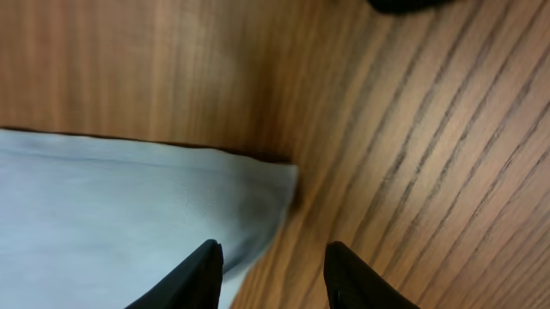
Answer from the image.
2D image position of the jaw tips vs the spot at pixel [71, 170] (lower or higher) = lower
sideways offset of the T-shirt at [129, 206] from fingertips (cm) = left by 6
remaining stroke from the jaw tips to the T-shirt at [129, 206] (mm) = 25
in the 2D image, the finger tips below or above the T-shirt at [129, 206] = below
